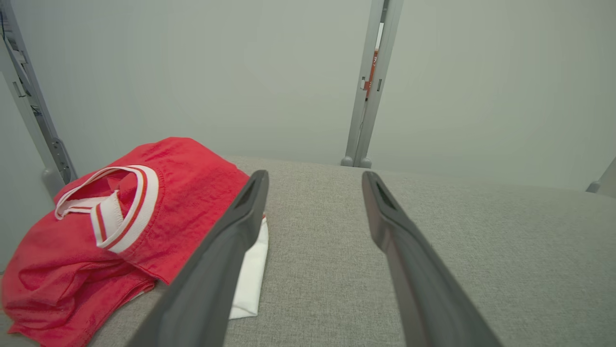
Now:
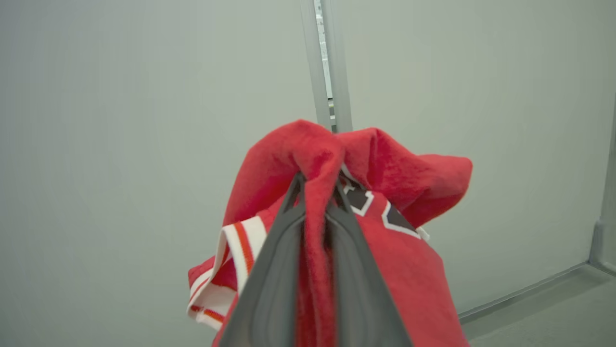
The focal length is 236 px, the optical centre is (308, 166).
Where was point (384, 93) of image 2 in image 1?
out of view
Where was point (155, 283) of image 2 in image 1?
[204, 78]
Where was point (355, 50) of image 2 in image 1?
out of view
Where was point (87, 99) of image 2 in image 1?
out of view
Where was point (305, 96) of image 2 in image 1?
out of view
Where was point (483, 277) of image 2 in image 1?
[465, 168]
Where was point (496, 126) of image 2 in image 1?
[535, 24]
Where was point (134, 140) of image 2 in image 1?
out of view
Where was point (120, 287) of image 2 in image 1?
[177, 74]
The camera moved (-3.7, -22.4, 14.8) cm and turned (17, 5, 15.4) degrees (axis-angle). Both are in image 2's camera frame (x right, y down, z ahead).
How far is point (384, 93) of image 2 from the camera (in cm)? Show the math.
Same point in image 1: out of view, so can't triangulate
Depth ≈ 53.7 cm
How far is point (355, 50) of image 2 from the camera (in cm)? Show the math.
Same point in image 1: out of view, so can't triangulate
Depth ≈ 50.7 cm
